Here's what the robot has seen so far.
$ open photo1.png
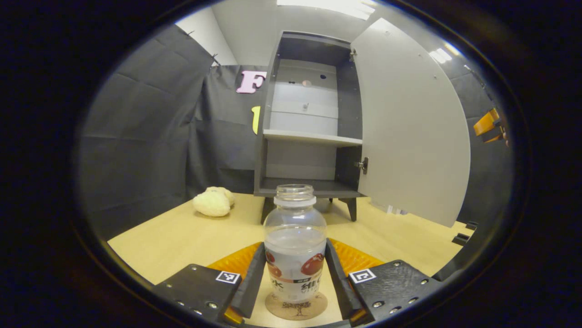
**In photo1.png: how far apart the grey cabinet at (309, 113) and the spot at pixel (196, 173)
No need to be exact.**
54 centimeters.

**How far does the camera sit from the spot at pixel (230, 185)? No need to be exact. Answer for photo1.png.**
58 centimeters.

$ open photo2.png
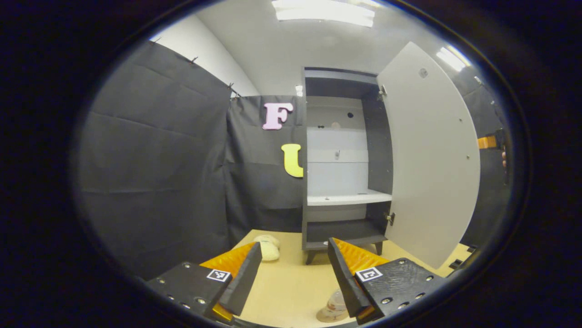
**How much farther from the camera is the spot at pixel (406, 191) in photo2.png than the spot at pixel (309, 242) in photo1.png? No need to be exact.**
30 centimeters.

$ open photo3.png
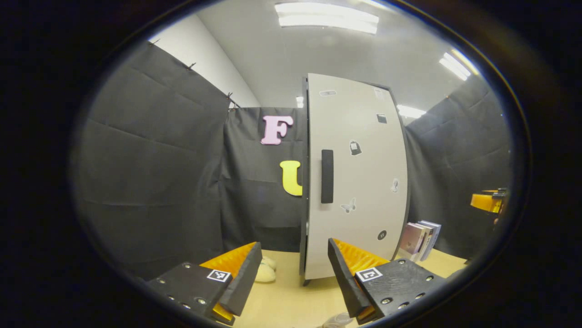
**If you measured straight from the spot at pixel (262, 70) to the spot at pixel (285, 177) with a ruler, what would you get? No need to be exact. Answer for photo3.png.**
267 centimeters.

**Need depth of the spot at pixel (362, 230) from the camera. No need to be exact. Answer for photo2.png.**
64 centimeters.

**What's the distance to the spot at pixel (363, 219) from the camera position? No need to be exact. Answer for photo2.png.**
78 centimeters.

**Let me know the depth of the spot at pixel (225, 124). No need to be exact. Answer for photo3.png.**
140 centimeters.

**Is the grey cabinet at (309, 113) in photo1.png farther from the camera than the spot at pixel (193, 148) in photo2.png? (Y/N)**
N.

